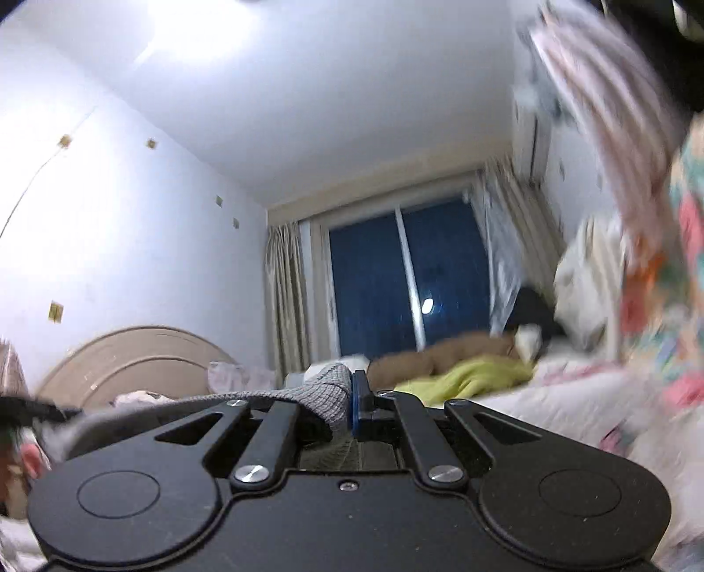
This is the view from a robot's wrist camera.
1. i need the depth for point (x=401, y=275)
Roughly 2.5 metres from the viewpoint.
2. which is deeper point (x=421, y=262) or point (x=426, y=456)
Point (x=421, y=262).
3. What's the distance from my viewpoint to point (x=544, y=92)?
Roughly 1.3 metres from the viewpoint.
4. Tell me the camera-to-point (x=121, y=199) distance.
I'd estimate 1.5 metres.
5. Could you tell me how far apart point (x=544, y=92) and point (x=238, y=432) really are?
Looks like 2.1 metres.
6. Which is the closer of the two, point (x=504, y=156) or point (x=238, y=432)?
That would be point (x=238, y=432).
